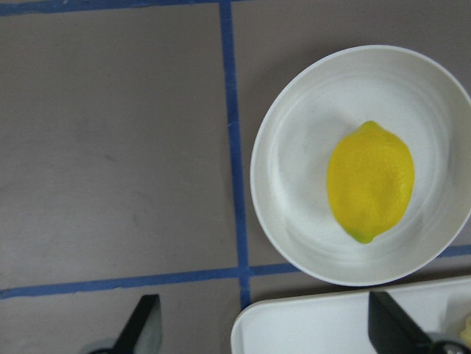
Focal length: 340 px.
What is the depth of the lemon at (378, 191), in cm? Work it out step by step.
Actual span: about 7.3 cm
Edge pixels: (340, 140), (399, 220)
Span in the image = sqrt((399 - 340)^2 + (220 - 140)^2) = 99 px
Depth = focal length * actual span / span in the image = 340 * 7.3 / 99 = 25.1 cm
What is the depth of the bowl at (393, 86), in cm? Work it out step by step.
Actual span: about 19.8 cm
Edge pixels: (360, 46), (360, 285)
Span in the image = 285 - 46 = 239 px
Depth = focal length * actual span / span in the image = 340 * 19.8 / 239 = 28.2 cm
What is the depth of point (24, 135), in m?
0.28
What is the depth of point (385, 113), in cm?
29.3
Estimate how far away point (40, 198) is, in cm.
29.5
